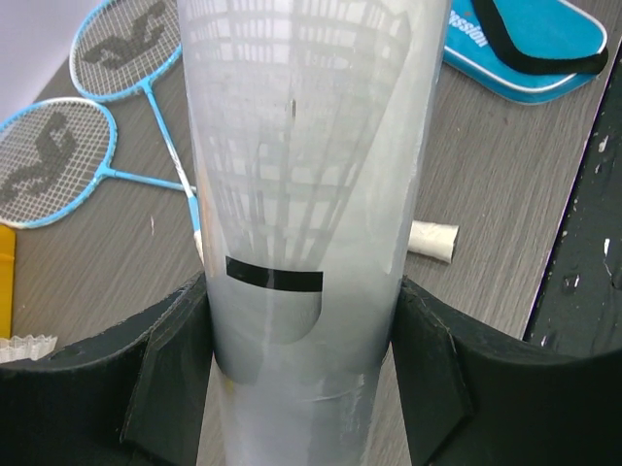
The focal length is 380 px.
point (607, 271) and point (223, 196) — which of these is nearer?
point (223, 196)

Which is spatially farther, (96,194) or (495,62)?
(96,194)

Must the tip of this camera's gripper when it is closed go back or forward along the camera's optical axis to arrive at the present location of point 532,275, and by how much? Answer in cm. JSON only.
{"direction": "forward", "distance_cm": 15.4}

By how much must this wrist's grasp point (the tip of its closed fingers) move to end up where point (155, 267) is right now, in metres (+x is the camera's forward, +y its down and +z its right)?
(0.250, 0.016, -0.160)

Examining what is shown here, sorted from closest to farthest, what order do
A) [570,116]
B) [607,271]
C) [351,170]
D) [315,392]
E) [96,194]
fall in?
[351,170]
[315,392]
[607,271]
[570,116]
[96,194]

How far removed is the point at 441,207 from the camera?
343 millimetres

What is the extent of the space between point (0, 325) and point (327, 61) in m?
0.485

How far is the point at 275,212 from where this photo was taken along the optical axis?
9.3 centimetres

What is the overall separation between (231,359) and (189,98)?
0.252 feet

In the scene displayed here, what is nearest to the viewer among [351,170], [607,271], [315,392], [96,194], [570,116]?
[351,170]

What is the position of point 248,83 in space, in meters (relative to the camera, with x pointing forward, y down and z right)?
(0.084, -0.034, -0.014)

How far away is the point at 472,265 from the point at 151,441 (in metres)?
0.291

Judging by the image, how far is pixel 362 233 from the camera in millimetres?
98

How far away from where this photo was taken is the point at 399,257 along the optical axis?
0.113 m

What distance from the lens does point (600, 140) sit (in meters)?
0.328

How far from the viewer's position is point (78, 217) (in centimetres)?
45.3

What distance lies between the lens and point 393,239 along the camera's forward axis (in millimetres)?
105

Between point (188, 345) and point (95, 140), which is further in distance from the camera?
point (95, 140)

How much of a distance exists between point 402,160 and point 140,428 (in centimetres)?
8.4

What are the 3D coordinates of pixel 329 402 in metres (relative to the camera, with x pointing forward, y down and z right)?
(0.116, 0.051, 0.005)

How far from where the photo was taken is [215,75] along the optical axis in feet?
0.287

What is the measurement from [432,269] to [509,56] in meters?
0.211

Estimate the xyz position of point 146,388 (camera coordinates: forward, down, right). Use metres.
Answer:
(0.079, 0.032, -0.034)

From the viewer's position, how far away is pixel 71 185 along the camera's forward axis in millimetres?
468

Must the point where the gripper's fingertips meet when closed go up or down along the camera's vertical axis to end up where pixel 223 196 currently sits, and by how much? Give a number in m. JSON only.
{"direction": "up", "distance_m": 0.028}

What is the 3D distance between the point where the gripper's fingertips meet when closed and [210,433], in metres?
0.244

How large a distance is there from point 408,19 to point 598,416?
0.262ft
